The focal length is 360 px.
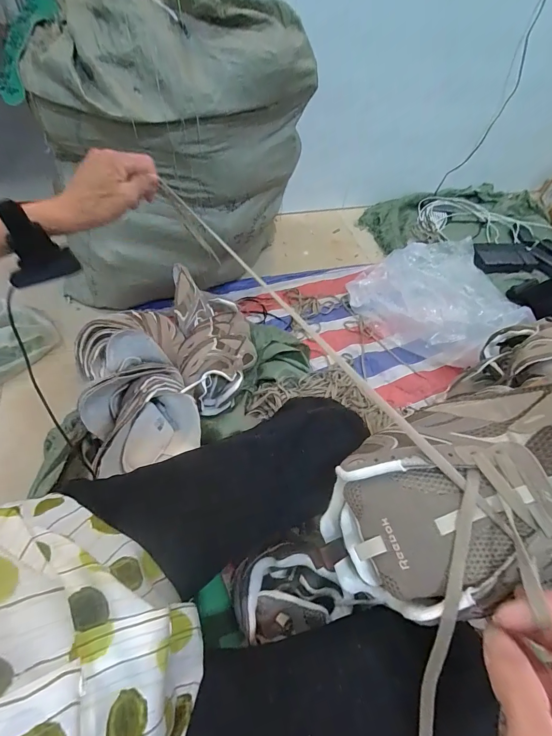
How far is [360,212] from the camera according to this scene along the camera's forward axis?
1.458 metres

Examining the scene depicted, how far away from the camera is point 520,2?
41.52 inches

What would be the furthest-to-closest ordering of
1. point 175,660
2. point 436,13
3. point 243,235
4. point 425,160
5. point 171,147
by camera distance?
point 425,160, point 436,13, point 243,235, point 171,147, point 175,660

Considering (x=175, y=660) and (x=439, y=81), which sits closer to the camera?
(x=175, y=660)

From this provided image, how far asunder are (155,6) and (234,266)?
0.582m

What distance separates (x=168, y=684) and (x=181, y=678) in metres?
0.011

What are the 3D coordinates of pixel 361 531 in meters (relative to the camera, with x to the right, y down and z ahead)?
(0.062, 0.118, 0.259)

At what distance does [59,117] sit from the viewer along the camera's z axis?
733 mm

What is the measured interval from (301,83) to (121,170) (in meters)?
0.541

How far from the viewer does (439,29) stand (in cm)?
109.7

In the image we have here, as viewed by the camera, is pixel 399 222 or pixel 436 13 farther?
pixel 399 222

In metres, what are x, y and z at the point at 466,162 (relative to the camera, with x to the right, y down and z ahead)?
(0.752, -0.814, 1.416)

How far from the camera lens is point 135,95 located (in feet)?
2.190

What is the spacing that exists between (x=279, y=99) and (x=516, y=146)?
1191 mm

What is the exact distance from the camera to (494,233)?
1.440 m

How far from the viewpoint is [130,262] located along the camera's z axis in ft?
3.133

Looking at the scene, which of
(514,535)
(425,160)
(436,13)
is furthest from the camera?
(425,160)

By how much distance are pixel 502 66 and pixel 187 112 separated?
3.827 ft

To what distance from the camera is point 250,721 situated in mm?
303

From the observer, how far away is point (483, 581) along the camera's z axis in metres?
0.220

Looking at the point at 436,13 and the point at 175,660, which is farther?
the point at 436,13

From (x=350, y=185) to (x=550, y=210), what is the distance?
821mm

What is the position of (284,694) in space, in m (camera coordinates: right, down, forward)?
(0.008, 0.283, 0.310)
